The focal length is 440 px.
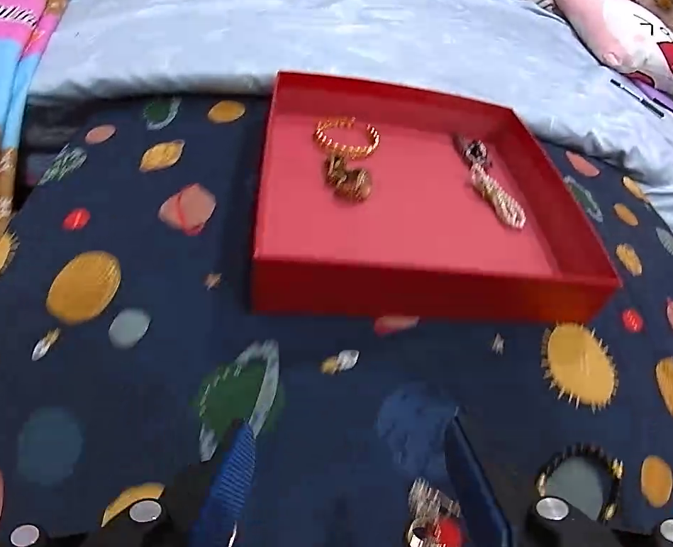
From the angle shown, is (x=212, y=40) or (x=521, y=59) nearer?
(x=212, y=40)

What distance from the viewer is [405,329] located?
0.870 ft

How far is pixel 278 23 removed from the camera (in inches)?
19.45

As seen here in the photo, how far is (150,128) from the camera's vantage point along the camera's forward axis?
0.375 metres

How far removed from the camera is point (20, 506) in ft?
0.509

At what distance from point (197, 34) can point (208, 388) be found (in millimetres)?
419

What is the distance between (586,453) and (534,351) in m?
0.078

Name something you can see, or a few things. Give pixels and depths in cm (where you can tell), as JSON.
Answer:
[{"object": "red bead", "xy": [449, 535], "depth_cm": 18.7}, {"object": "gold coiled bangle", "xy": [347, 138]}, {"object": "pearl strand", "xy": [500, 199]}, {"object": "shallow red rectangular tray", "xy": [418, 291], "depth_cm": 24.6}, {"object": "small dark gold ring", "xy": [347, 184]}, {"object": "dark ornament", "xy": [471, 149], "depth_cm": 40.6}]

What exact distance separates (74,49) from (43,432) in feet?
1.416

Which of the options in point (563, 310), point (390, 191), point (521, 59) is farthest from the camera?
point (521, 59)

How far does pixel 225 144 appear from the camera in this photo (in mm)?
368

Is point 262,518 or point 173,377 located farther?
point 173,377

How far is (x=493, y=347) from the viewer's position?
26.7 cm

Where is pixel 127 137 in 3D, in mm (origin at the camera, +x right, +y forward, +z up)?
(-195, 362, 130)

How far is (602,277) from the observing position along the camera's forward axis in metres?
0.273

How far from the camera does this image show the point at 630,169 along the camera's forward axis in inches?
19.59

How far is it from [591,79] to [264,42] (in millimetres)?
621

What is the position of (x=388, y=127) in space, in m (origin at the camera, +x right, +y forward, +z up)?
(0.051, 0.421, 0.147)
